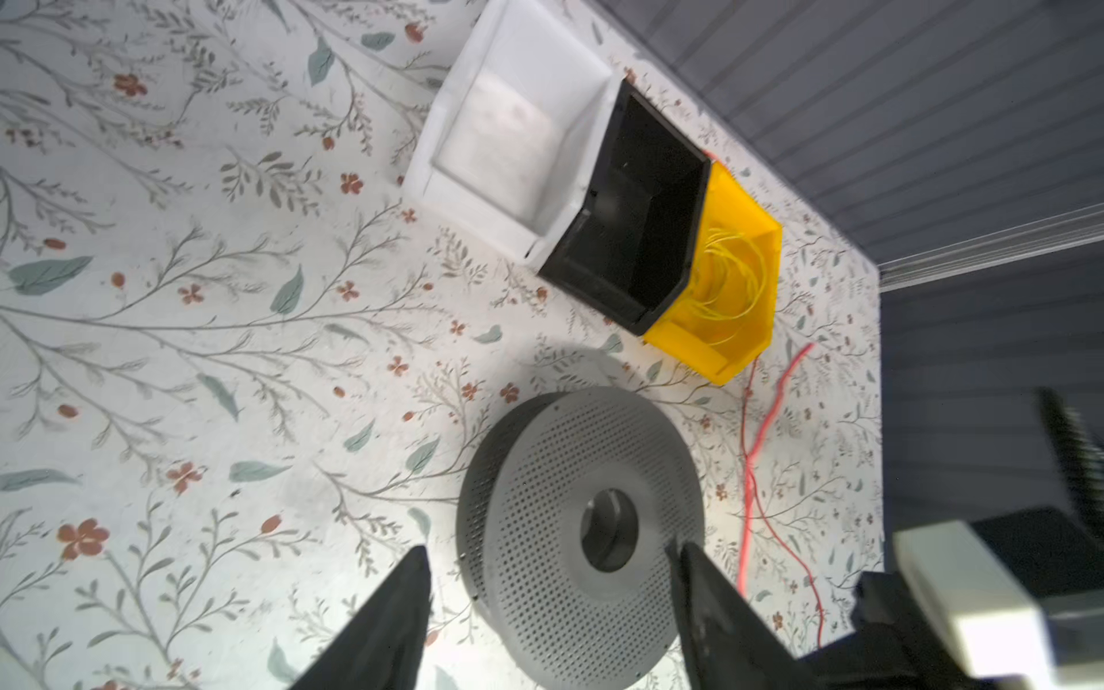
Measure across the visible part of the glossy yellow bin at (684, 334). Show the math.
Actual size ≈ 18.5 cm
Edges: (694, 369), (760, 207)
Apparent size = √((760 - 694)² + (369 - 207)²) = 175 px
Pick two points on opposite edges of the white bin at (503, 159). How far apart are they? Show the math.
Actual size ≈ 18.3 cm
Edges: (464, 229), (573, 35)
Apparent size = √((573 - 464)² + (229 - 35)²) = 223 px
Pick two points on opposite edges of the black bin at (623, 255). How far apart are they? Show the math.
Actual size ≈ 18.2 cm
Edges: (598, 310), (677, 131)
Apparent size = √((677 - 598)² + (310 - 131)²) = 196 px
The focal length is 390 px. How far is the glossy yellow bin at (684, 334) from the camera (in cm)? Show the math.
Distance from the camera = focal length · actual size / apparent size = 390 · 18.5 / 175 = 41.2 cm
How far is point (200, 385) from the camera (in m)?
0.24
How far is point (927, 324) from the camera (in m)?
0.70
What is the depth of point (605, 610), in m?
0.27
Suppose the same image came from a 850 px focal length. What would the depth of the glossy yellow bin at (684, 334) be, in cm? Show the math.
Distance from the camera = focal length · actual size / apparent size = 850 · 18.5 / 175 = 89.9 cm
